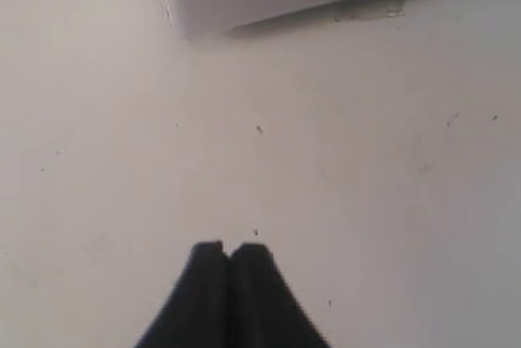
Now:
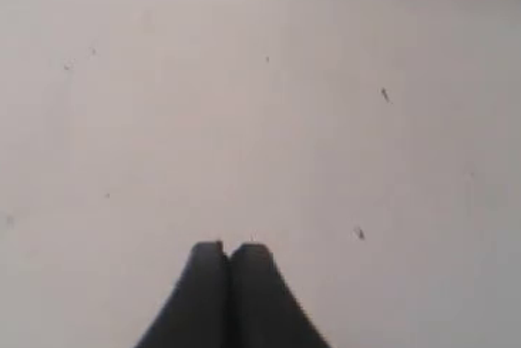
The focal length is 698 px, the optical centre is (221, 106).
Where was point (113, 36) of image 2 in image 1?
[67, 138]
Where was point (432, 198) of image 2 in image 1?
[295, 196]
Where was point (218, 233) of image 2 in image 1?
[164, 257]
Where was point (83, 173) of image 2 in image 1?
[71, 242]
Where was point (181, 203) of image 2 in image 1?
[137, 244]
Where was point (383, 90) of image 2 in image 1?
[258, 126]
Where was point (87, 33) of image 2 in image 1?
[49, 141]
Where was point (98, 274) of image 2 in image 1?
[96, 304]
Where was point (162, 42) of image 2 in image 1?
[102, 132]
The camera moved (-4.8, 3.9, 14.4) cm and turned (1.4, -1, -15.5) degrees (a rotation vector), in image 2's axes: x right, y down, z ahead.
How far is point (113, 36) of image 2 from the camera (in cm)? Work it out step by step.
Same point in image 1: (67, 138)
Lens distortion: small
Corrected for the turn = (67, 138) rotated by (-1.4, 1, 15.5) degrees = (74, 114)
Disparity in y = 114 − 36 = 78 px
Pixels from centre = 114 − 106 = 8 px
Depth = (focal length × move down − pixels from centre × move ahead) / disparity = (698 × 3.9 − 8 × 14.4) / 78 = (2722.2 − 115.2) / 78 = 2607 / 78 = 33.4 cm
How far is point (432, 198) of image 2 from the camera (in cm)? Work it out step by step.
Same point in image 1: (295, 196)
Lens distortion: small
Corrected for the turn = (295, 196) rotated by (-1.4, 1, 15.5) degrees = (278, 232)
Disparity in x = 278 − 432 = -154 px
Pixels from centre = 278 − 221 = 57 px
Depth = (focal length × move right − pixels from centre × move ahead) / disparity = (698 × (-4.8) − 57 × 14.4) / (-154) = (-3350.4 − 820.8) / (-154) = -4171.2 / (-154) = 27.1 cm
